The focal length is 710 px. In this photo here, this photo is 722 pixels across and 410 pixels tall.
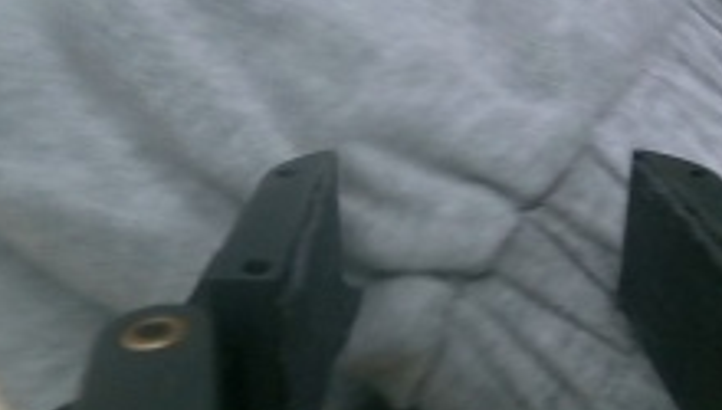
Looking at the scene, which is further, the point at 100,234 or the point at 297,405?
the point at 100,234

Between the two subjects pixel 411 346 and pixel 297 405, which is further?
pixel 411 346

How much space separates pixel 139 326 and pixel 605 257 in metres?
0.060

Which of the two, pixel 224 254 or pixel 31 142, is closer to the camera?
pixel 224 254

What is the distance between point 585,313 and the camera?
0.301 ft

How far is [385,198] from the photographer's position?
10.0 centimetres

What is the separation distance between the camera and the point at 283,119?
109 mm

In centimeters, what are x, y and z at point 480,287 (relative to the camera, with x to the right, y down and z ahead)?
(1.6, 1.1, 9.7)

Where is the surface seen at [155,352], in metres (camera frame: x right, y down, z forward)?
(-0.019, 0.014, 0.068)

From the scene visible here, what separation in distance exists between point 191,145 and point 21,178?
0.97 inches

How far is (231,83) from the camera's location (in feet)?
0.365

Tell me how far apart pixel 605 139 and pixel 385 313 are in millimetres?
46

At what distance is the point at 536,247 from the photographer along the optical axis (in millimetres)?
96

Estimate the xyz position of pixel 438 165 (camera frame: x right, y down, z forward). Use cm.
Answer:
(1.1, -0.6, 10.2)

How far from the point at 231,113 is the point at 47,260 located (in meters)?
0.033

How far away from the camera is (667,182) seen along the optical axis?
86mm

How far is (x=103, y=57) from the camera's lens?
114 mm

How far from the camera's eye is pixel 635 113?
0.390 feet

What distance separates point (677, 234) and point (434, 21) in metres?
0.064

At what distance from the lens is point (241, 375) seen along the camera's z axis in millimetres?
73
